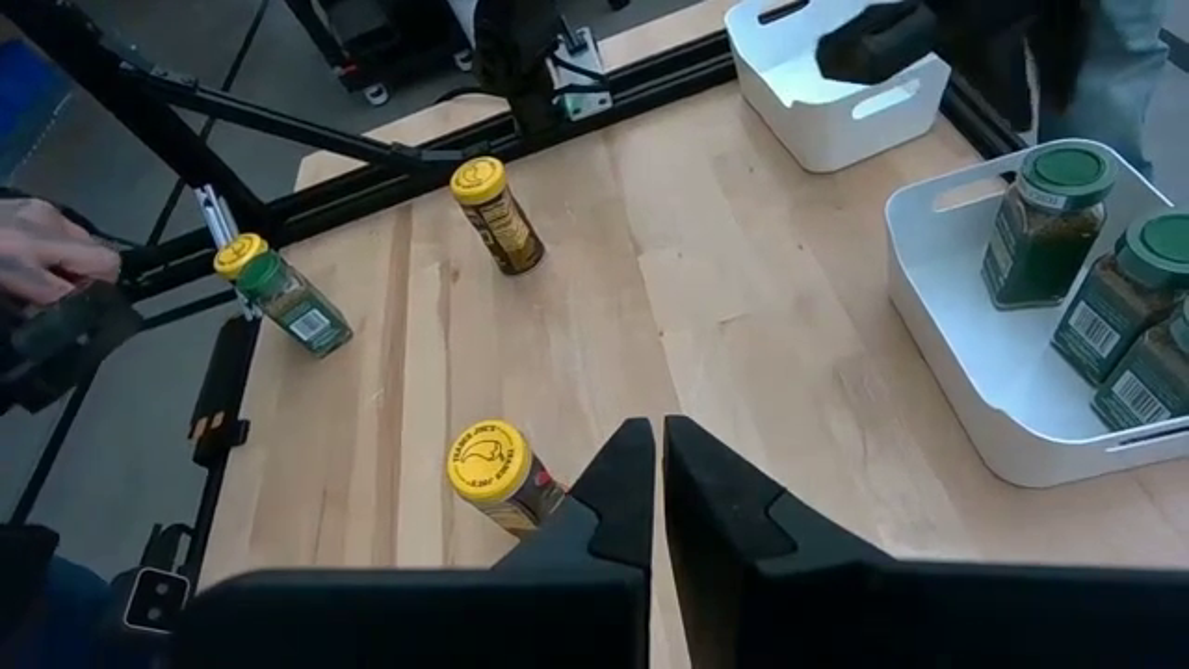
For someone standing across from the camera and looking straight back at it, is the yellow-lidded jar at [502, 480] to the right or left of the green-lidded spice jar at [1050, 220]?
Right
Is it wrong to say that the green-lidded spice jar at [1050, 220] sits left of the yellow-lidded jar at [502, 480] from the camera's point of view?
Yes
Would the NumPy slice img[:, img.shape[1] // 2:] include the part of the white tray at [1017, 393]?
Yes
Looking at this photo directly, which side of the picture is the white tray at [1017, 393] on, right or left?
Right
